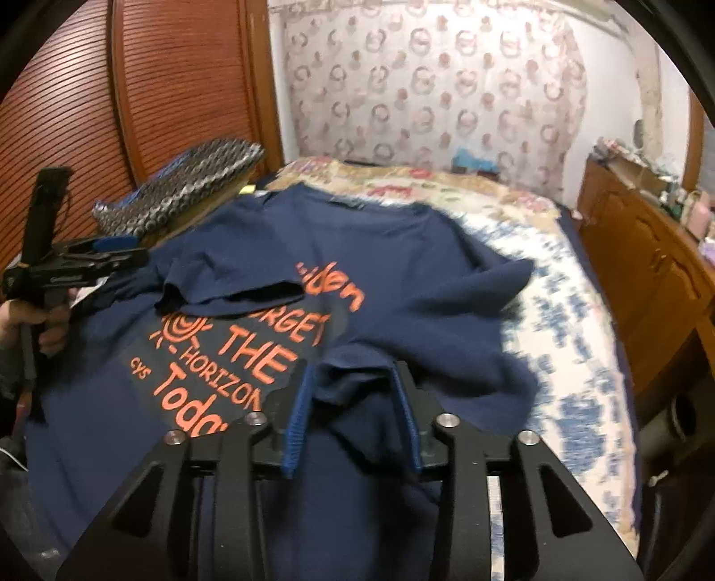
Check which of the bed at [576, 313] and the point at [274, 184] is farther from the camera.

point at [274, 184]

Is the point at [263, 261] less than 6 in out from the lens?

no

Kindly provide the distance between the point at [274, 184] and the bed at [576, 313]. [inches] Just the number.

48.8

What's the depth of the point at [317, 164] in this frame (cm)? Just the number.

134.9

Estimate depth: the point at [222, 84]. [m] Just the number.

0.863

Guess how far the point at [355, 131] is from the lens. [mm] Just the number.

1869

